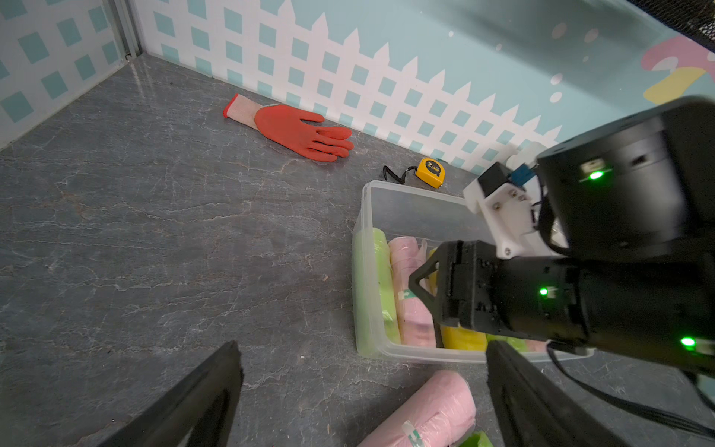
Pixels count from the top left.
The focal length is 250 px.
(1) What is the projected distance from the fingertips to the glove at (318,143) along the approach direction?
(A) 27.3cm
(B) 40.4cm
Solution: B
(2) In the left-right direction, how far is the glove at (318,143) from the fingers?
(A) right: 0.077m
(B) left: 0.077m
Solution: B
